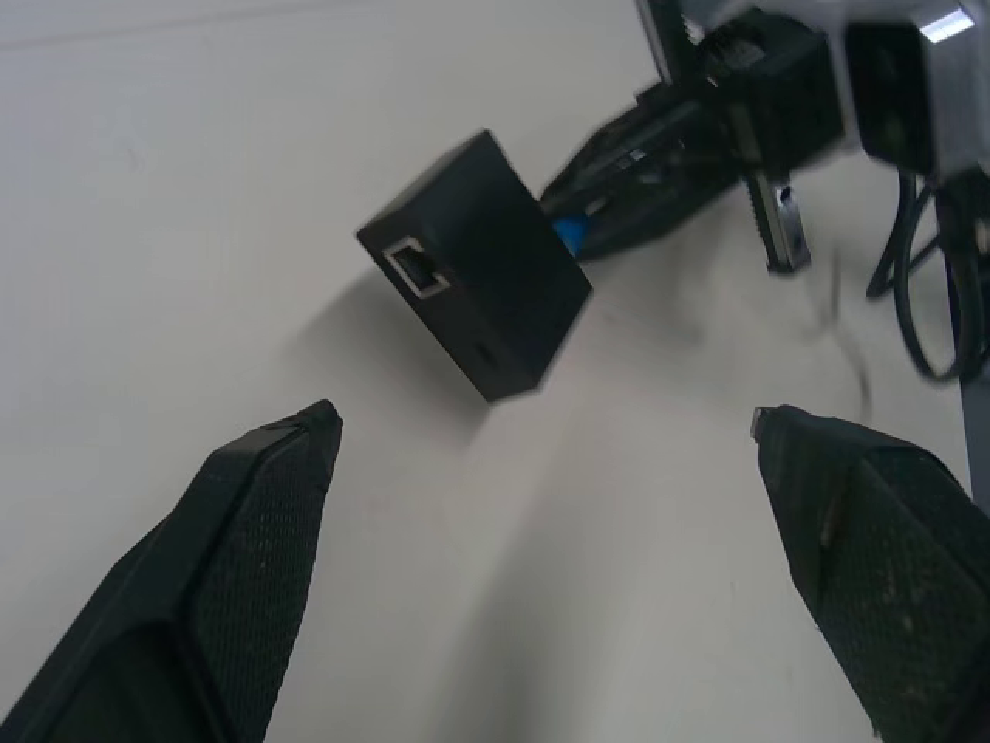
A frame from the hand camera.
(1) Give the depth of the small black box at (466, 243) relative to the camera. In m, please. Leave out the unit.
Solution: 0.158
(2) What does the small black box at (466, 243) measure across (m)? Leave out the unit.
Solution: 0.059
